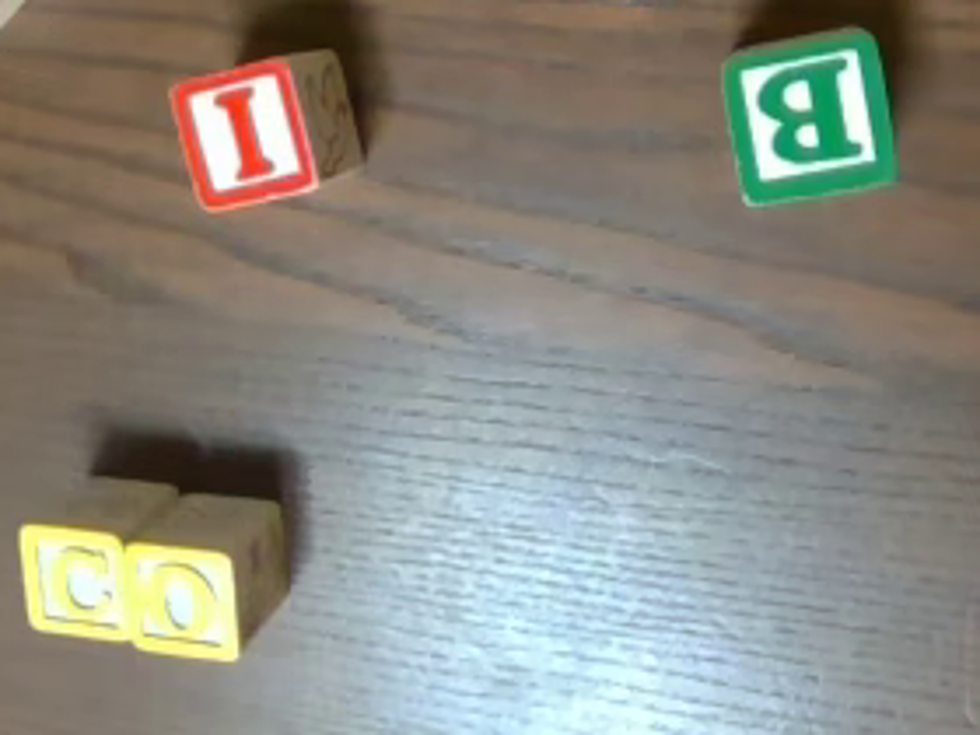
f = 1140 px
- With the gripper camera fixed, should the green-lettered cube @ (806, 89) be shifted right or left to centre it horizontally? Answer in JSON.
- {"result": "left"}
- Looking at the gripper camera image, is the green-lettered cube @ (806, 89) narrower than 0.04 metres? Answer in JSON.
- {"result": true}
